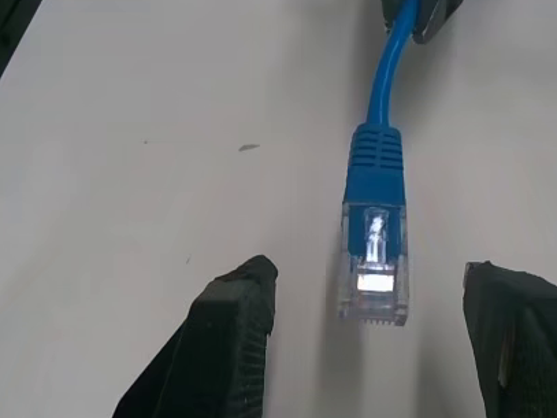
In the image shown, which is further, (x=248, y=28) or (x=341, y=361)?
(x=248, y=28)

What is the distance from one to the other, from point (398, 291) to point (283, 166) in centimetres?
9.5

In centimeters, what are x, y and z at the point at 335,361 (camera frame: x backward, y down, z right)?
(-13.5, 3.9, 1.5)

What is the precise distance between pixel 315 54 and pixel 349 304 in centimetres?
14.0

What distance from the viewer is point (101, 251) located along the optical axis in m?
0.169

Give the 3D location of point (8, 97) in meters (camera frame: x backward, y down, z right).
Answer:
(-0.225, -0.044, -0.107)

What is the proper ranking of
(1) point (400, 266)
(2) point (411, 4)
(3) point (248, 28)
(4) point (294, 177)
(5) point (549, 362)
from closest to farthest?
(5) point (549, 362) < (1) point (400, 266) < (2) point (411, 4) < (4) point (294, 177) < (3) point (248, 28)

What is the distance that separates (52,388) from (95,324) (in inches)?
0.77

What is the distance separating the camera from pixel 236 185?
17.5 cm

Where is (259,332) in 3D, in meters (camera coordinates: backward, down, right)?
(-0.095, 0.022, -0.003)

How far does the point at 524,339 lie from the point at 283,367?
2.99 inches

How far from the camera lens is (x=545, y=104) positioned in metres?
0.176

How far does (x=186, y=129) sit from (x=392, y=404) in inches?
4.61

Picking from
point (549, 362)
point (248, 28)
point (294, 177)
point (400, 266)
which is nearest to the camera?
point (549, 362)

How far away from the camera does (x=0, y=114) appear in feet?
0.721

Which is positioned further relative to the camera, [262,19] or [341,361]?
[262,19]

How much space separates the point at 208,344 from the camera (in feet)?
0.241

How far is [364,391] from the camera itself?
5.08 inches

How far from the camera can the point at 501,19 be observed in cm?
20.5

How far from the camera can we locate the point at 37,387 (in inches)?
5.70

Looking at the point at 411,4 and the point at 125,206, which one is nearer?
the point at 411,4

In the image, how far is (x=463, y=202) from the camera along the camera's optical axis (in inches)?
6.18

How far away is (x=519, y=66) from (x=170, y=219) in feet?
0.436
